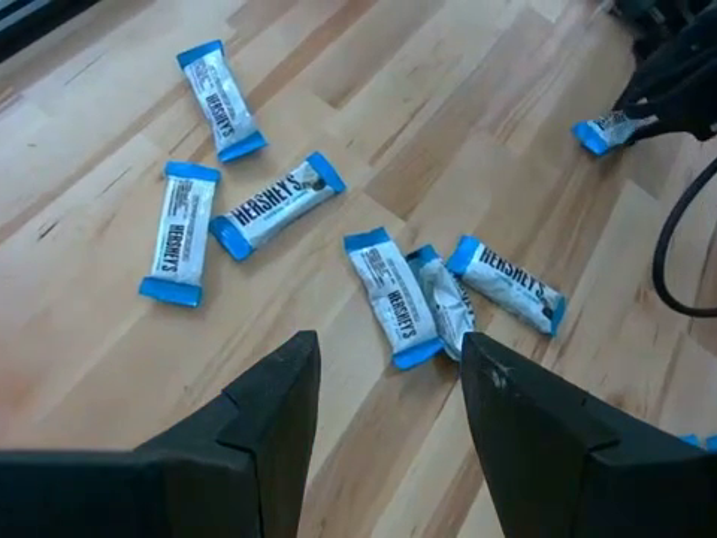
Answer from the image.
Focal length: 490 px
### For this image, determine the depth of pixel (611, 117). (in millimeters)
427mm

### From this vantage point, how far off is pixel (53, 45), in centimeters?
32.4cm

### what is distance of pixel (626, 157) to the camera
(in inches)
17.0in

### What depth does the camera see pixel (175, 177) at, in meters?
0.307m

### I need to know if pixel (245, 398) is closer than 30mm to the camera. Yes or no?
no

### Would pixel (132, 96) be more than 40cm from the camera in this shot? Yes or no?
no

